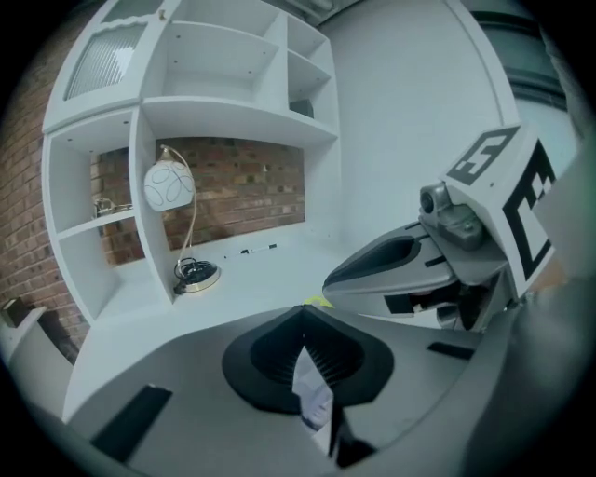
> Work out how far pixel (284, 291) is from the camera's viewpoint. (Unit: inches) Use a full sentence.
The estimated depth of pixel (284, 291) from the camera is 14.8 inches.
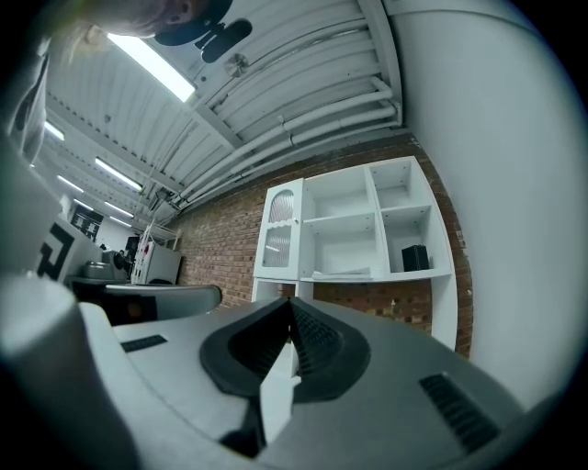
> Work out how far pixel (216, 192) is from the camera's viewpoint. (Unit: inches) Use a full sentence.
The estimated depth of pixel (216, 192) from the camera is 86.6 inches.
